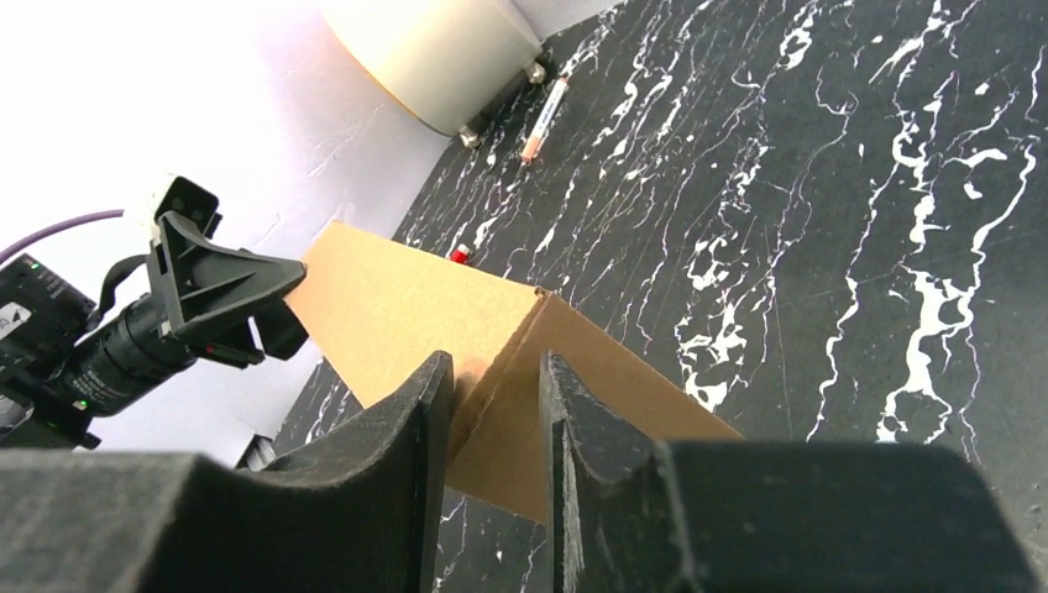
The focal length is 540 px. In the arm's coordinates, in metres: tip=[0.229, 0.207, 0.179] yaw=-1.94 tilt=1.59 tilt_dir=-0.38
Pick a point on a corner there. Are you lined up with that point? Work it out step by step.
Corner there: pixel (494, 372)
Spot straight below the gripper: (496, 365)
Gap right in the image ~ 0.001 m
Gap up in the image ~ -0.004 m
Image right, in the arm's axes = (cos(yaw), sin(yaw)) = (cos(-1.94), sin(-1.94)) = (-0.361, -0.933)
Image up, in the arm's axes = (-sin(yaw), cos(yaw)) = (0.933, -0.361)
Move = gap right * image right + gap up * image up = 0.001 * (-0.361, -0.933) + (-0.004) * (0.933, -0.361) = (-0.004, 0.001) m
Goal = tip + move = (0.229, 0.207) + (-0.004, 0.001) = (0.225, 0.208) m
Length of the move = sqrt((-0.004)**2 + 0.001**2) = 0.004 m
Lined up (within 0.02 m)? 0.004 < 0.02, so yes
